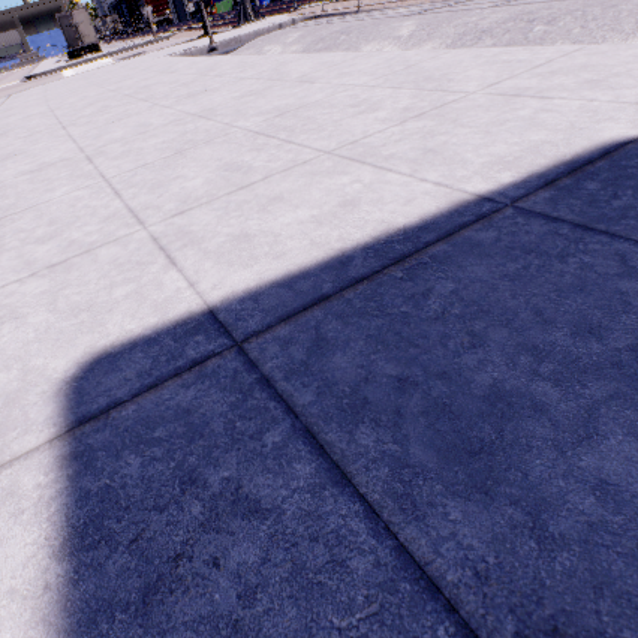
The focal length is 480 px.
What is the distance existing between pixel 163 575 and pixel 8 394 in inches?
38.7

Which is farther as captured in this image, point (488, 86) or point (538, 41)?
point (538, 41)

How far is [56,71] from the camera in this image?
27.9 m

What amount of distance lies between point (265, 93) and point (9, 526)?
496 centimetres

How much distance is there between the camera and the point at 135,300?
1.95 metres

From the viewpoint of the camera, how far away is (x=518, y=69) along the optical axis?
3.69m

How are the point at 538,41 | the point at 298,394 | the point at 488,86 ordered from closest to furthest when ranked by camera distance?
the point at 298,394 → the point at 488,86 → the point at 538,41

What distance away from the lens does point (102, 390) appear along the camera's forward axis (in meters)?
1.53

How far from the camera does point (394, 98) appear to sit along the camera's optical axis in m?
3.77

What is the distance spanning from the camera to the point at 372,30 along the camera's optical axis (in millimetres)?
8824

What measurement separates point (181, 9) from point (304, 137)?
6907cm

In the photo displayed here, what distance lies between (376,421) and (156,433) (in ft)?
1.99

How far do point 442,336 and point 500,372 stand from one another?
0.20 meters

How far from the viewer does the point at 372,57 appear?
549cm

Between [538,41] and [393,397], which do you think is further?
[538,41]

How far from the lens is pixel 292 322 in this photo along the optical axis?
1.64 metres

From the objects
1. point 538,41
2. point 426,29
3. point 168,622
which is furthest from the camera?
point 426,29

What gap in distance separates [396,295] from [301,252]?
0.53 meters

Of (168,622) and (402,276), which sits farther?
(402,276)

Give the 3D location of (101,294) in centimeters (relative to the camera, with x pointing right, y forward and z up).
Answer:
(-98, 205, 11)

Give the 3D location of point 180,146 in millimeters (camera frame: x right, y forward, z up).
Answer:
(-1220, 3959, 1525)

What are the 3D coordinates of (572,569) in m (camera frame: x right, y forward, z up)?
(0.43, 0.95, -0.43)

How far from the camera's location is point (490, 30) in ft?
21.3
